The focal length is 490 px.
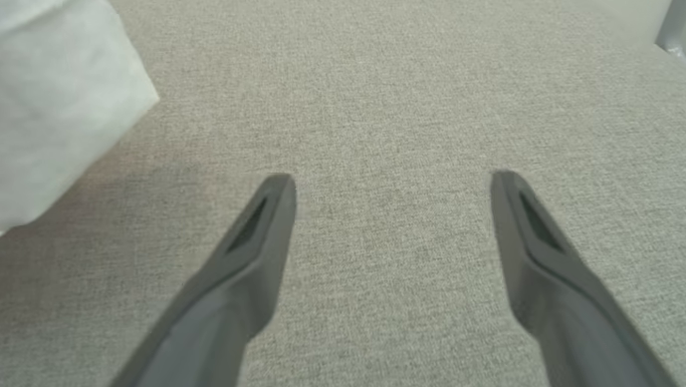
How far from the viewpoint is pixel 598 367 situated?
0.211 feet

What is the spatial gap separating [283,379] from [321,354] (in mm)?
15

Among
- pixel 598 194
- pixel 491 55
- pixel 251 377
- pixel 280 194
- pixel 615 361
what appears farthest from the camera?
pixel 491 55

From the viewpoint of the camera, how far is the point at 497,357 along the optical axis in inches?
7.15

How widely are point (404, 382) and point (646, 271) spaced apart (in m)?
0.115

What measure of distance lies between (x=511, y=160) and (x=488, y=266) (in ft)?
0.222

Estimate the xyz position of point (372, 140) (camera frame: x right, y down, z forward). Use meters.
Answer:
(0.016, -0.028, 0.255)

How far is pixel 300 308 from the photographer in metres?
0.194

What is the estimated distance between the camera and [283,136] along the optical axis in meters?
0.257

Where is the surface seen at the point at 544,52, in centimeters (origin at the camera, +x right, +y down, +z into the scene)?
(13.9, -9.7, 32.6)

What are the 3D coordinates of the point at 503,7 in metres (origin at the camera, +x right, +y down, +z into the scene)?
(0.131, -0.152, 0.383)

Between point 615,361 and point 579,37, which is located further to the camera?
point 579,37

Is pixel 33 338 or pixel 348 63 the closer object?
pixel 33 338

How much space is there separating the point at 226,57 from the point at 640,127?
25.3 centimetres

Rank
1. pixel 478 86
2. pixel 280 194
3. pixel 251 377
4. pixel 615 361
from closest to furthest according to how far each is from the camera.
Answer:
pixel 615 361 → pixel 280 194 → pixel 251 377 → pixel 478 86

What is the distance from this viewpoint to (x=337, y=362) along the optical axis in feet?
0.595

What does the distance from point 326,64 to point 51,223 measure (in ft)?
0.564

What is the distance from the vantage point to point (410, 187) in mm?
233

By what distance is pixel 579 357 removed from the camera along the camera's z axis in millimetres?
67

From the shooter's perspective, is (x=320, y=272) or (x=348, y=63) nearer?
(x=320, y=272)

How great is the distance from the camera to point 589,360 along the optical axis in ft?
0.215

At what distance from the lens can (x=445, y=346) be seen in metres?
0.184

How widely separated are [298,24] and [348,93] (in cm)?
9.8
